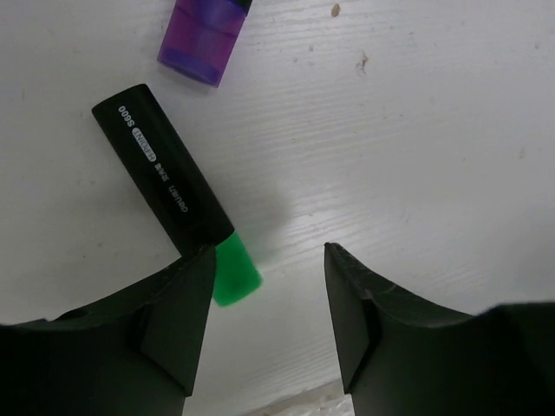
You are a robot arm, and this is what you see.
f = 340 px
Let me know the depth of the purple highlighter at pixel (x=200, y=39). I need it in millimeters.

About 132 mm.

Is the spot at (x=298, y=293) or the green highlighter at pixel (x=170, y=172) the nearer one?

It looks like the green highlighter at pixel (x=170, y=172) is nearer.

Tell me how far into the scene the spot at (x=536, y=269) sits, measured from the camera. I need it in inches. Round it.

Roughly 9 in from the viewpoint.

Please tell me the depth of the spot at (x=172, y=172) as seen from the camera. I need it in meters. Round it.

Looks like 0.14 m.

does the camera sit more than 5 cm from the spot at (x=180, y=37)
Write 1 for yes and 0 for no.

1

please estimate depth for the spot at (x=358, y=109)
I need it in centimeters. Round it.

Around 17 cm.

